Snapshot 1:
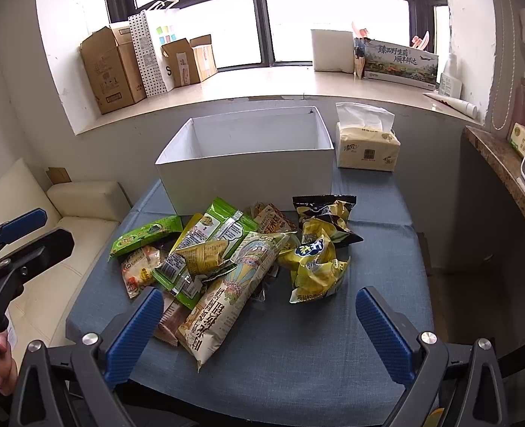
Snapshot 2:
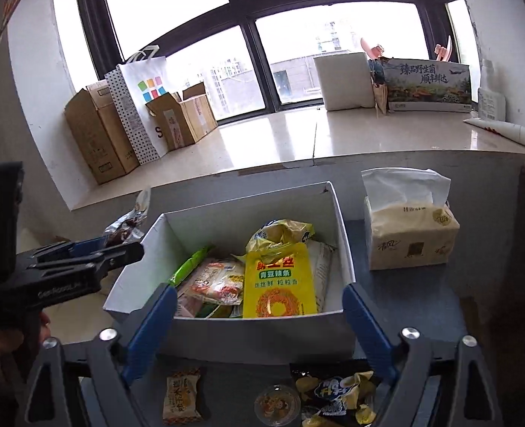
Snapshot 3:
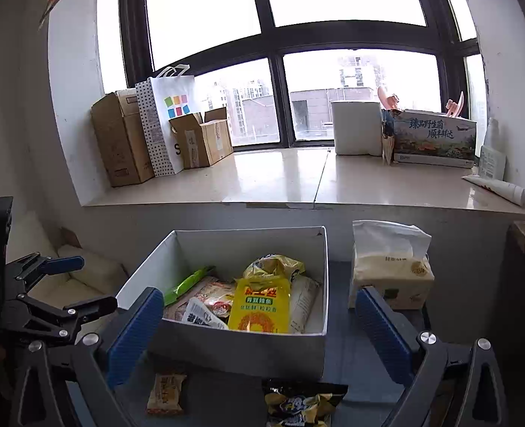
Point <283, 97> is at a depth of 859 mm.
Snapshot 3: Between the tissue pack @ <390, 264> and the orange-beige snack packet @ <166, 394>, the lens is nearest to the orange-beige snack packet.
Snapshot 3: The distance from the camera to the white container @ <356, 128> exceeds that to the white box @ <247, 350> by 436 mm.
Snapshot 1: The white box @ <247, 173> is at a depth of 355 mm.
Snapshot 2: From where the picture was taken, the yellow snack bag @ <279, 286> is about 249 mm away.
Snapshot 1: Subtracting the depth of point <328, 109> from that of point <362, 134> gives -86 mm.
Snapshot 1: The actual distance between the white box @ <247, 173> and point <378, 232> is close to 234 mm.
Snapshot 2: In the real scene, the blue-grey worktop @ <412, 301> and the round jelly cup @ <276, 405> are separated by 214 mm, point to point.
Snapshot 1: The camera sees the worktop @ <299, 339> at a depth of 247 mm.
